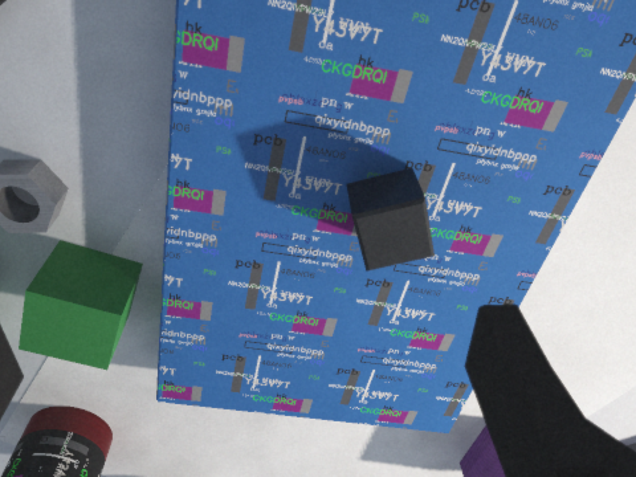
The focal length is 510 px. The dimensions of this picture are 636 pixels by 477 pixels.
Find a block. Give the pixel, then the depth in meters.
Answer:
(78, 305), 0.197 meters

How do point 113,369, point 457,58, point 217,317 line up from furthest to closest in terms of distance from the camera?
1. point 113,369
2. point 217,317
3. point 457,58

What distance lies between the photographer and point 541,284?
0.244m

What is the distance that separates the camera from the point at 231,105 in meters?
0.170

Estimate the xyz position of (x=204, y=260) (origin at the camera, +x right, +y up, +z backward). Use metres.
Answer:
(-0.045, -0.009, -0.205)

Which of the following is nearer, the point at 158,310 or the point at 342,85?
the point at 342,85

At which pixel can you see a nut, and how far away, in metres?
(15, 207), 0.205 metres

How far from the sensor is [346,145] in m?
0.179

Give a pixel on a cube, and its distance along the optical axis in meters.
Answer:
(391, 219), 0.168 meters

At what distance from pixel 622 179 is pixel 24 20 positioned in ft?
0.767

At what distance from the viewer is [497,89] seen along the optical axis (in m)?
0.170

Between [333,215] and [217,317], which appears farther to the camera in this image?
[217,317]

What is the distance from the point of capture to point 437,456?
318 millimetres

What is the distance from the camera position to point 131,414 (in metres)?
0.286

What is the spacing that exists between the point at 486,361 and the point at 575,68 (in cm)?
12.2

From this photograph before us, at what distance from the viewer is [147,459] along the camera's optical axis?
12.21 inches

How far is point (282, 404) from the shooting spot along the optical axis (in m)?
0.255

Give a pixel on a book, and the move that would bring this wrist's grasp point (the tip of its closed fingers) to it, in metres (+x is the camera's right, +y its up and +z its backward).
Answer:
[357, 113], offset (0.027, 0.061, -0.078)

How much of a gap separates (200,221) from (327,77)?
0.072m

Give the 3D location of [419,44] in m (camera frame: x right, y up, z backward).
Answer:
(0.032, 0.061, -0.161)

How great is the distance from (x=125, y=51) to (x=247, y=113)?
5.0 centimetres
